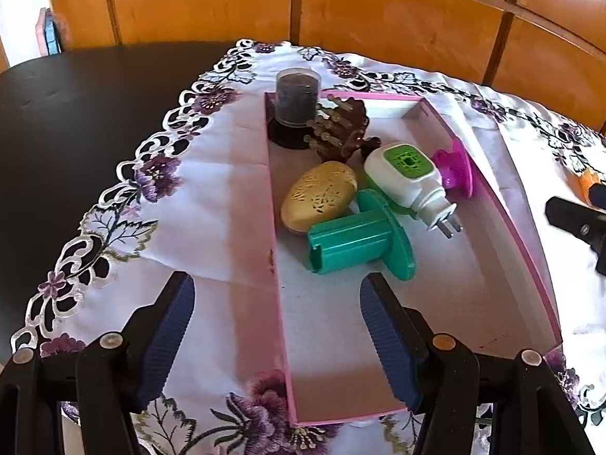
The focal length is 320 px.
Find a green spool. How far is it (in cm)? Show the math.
Location: (357, 245)
Edges: (310, 228), (407, 236)
Span in the image = sqrt((407 - 310)**2 + (236 - 228)**2) = 97 px
Real span ~ 6.2 cm
Distance = focal length * real span / span in the image = 320 * 6.2 / 97 = 20.5 cm
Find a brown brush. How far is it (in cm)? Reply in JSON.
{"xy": [343, 135], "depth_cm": 25.6}
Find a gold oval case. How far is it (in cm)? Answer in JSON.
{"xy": [319, 195], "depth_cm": 22.6}
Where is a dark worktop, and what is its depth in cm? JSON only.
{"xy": [18, 140], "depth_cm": 34.3}
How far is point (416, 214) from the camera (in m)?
0.22
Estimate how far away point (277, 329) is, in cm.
18.8
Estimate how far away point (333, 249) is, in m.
0.19
